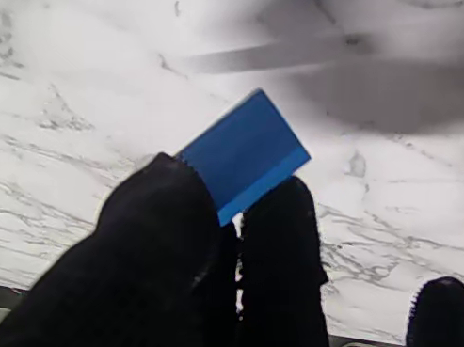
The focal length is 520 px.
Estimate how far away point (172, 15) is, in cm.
11.4
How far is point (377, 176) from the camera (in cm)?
16.8
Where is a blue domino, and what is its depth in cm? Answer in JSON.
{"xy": [248, 152], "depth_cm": 12.2}
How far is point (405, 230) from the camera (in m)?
0.209
